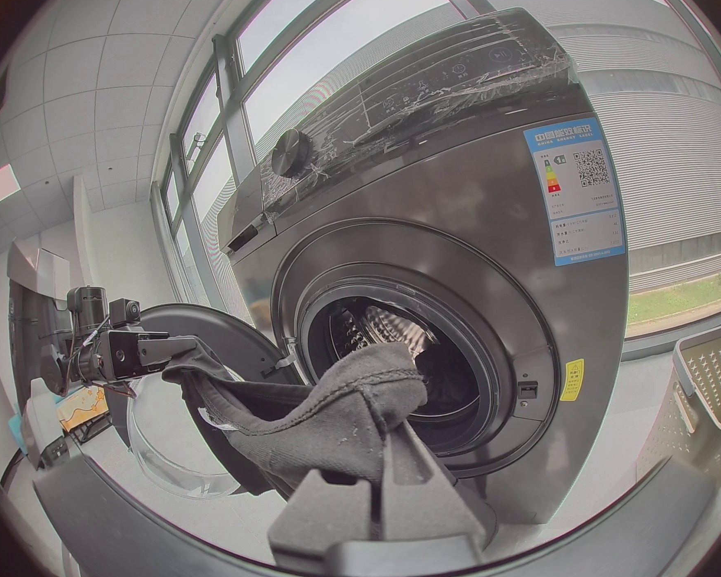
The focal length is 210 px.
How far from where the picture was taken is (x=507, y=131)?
12.0 cm

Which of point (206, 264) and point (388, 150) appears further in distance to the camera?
point (206, 264)

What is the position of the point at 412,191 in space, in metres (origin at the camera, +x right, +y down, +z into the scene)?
(0.047, -0.088, 0.180)

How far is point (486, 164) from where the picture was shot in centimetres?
13.9

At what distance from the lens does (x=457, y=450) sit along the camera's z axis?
26.0cm

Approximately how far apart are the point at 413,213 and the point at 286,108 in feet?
4.51

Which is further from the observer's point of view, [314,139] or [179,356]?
[314,139]

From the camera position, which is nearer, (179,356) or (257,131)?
(179,356)

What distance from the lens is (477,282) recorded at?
181 mm

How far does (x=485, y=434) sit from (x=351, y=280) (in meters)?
0.28

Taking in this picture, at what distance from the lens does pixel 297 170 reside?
23.3 centimetres

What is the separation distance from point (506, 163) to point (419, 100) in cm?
8.9

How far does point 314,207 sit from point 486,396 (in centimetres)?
30.4

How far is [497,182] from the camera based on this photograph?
14.0cm

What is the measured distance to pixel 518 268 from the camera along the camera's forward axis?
0.503 feet

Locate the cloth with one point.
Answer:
(321, 419)

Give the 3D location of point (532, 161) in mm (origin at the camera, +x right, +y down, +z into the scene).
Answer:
(130, -98, 119)

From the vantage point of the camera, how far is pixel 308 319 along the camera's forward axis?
1.096ft
